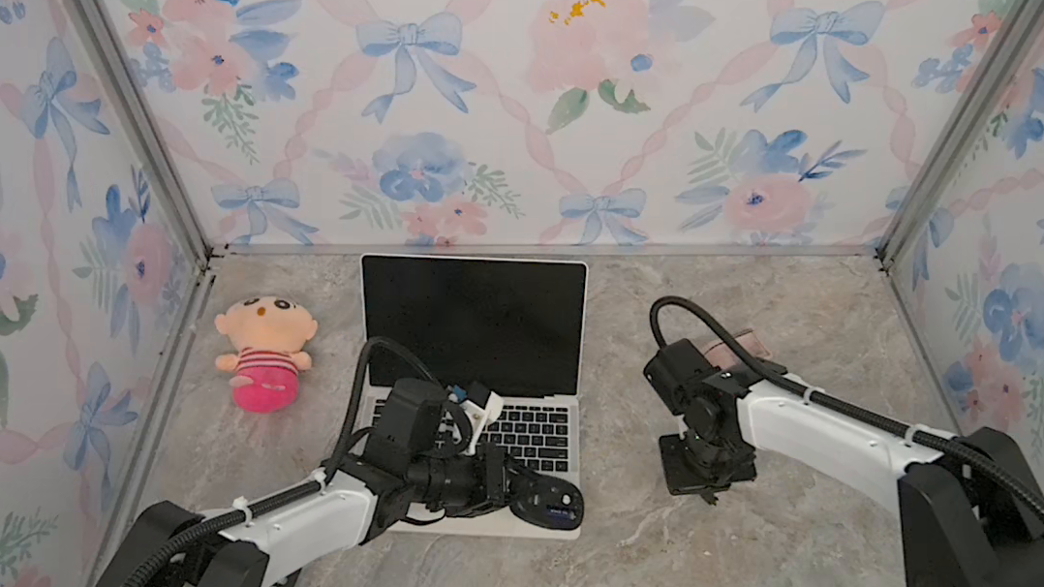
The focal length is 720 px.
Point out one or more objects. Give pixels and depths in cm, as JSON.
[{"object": "pink plush doll", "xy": [268, 335], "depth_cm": 103.5}]
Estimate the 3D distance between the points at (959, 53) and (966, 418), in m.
0.521
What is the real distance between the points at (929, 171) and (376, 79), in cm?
84.9
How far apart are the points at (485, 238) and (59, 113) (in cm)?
63.6
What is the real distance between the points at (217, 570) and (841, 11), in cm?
97.1
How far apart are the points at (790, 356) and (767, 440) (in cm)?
49.3
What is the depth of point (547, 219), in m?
1.215
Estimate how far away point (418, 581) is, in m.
0.877
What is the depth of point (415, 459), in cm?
75.4
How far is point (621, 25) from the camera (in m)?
0.960
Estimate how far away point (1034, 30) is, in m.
0.921
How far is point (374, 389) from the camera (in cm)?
103.9
